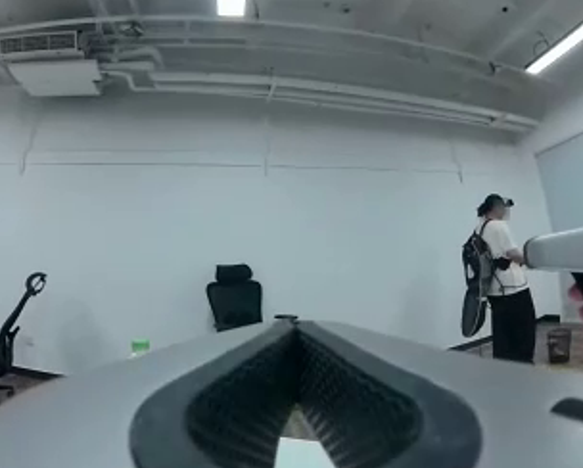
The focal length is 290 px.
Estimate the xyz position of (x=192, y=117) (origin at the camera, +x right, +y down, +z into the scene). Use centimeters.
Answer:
(-104.3, -119.0, 276.3)

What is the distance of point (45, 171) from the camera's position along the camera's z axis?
92.73 inches

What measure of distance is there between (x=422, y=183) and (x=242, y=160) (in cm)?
210.6

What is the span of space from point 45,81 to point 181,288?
237.0 centimetres

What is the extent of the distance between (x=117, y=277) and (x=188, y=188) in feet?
3.452

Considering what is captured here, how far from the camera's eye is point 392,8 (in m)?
2.406

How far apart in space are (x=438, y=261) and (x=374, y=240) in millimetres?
847

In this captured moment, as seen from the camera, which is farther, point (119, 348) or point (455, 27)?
point (455, 27)

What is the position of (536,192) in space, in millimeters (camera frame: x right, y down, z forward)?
(3780, -504, 3645)

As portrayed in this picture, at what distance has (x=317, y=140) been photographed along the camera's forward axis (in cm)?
301.3

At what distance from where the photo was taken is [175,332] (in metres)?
2.493

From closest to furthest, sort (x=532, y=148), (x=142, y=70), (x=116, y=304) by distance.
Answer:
(x=142, y=70) < (x=116, y=304) < (x=532, y=148)

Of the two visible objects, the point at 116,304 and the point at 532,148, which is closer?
the point at 116,304

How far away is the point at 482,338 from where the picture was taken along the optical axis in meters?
3.130

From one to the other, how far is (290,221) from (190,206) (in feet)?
3.186

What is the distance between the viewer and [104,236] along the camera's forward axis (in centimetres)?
244.4

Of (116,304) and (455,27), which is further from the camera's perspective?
(455,27)

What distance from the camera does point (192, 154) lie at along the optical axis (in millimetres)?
2715

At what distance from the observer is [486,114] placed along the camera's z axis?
9.452 feet

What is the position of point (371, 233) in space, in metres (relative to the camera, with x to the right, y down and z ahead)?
(0.836, 0.001, 2.992)

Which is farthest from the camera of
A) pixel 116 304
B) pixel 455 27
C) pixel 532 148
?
pixel 532 148

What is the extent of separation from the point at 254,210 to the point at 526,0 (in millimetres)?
4041

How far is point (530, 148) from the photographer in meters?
3.613
